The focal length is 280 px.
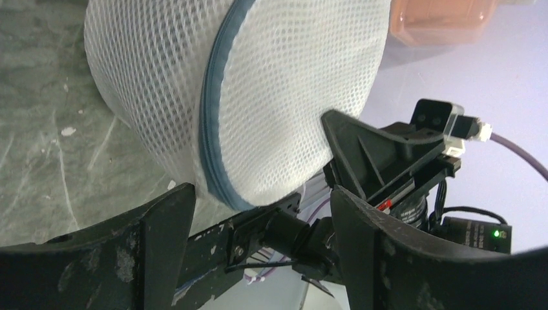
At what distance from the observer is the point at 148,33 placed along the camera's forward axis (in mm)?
120

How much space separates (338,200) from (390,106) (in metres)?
0.54

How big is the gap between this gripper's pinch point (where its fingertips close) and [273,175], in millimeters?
25

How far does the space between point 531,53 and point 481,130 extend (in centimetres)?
33.5

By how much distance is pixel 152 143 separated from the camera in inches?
5.64

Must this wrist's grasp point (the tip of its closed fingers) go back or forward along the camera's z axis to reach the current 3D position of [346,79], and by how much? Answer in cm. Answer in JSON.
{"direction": "forward", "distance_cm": 4.8}

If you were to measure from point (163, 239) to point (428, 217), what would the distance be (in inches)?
10.55

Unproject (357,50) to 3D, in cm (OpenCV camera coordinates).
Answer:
(5.6, -7.1, 18.7)

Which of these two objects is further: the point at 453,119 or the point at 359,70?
the point at 453,119

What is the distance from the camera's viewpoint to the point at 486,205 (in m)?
0.53

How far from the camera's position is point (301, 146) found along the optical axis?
0.616 feet

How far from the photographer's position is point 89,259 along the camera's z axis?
2.49 inches

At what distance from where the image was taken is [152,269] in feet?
0.32

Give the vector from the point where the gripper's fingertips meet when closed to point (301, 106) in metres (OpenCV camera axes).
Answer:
(0.023, -0.049, 0.023)

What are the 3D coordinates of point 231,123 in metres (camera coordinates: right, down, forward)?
(-0.020, -0.016, 0.130)

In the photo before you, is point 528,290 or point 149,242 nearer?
point 528,290

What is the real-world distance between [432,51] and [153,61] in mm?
579

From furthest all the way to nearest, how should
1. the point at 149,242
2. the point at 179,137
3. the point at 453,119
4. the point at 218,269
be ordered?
the point at 218,269, the point at 453,119, the point at 179,137, the point at 149,242

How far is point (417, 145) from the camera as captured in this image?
241mm

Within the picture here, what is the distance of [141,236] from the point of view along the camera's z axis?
8.7 cm

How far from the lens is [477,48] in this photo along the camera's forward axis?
502 mm

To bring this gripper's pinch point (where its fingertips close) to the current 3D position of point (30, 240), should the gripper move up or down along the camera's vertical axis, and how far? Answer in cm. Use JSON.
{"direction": "down", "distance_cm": 3.9}

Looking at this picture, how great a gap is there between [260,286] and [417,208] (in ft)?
1.22

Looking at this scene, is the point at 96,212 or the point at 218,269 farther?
the point at 218,269

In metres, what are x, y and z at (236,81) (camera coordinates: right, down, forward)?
(-0.016, -0.033, 0.123)

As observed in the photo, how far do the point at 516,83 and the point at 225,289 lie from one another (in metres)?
0.60

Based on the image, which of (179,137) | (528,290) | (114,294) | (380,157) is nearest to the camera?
(528,290)
